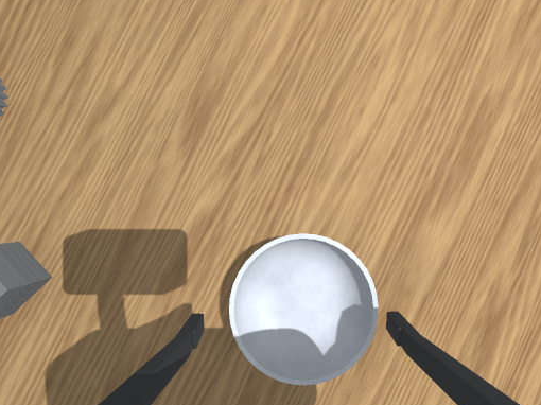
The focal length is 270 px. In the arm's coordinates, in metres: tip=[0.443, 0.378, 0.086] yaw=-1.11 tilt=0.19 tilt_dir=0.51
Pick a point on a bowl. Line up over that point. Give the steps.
Bowl: at (303, 309)
Spot straight below the gripper: (292, 301)
Gap right in the image: about 0.008 m
Gap up in the image: about -0.005 m
Image right, in the arm's axes = (cos(yaw), sin(yaw)) = (cos(-1.11), sin(-1.11)) = (0.445, -0.896)
Image up, in the arm's axes = (-sin(yaw), cos(yaw)) = (0.896, 0.445)
Move = gap right * image right + gap up * image up = 0.008 * (0.445, -0.896) + (-0.005) * (0.896, 0.445) = (-0.001, -0.009) m
New position = tip + move = (0.443, 0.378) + (-0.001, -0.009) = (0.442, 0.369) m
Length of the move = sqrt((-0.001)^2 + (-0.009)^2) = 0.009 m
Lined up before the move (within 0.02 m)? 0.009 < 0.02, so yes
